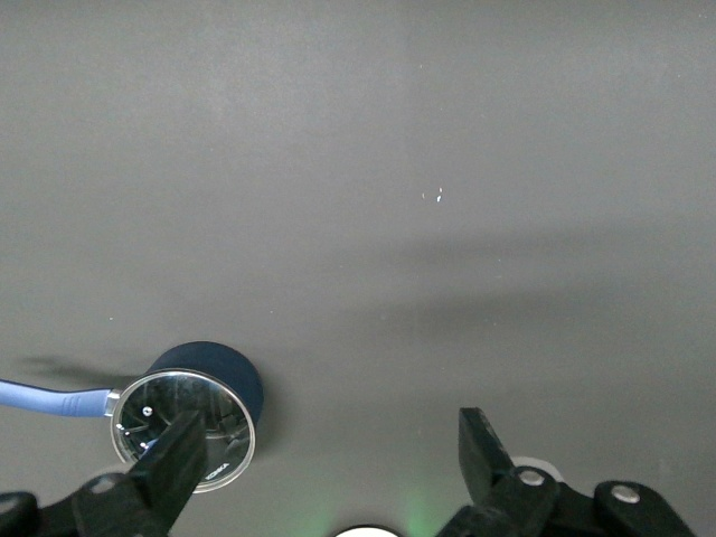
(1) Order the spot at pixel 397,189 and the spot at pixel 319,406 by distance to the camera: which is closest?
Solution: the spot at pixel 397,189
(2) Looking at this photo, what's the depth of the spot at pixel 199,215?
Solution: 0.526 metres
(3) I want to know how far the spot at pixel 326,511 is from the camera.
Solution: 0.662 metres
(4) Work out how far the spot at pixel 154,308 is from the camera's viewpoint.
Solution: 0.562 metres
(5) Find the depth of the spot at pixel 507,480.
Solution: 0.107 metres
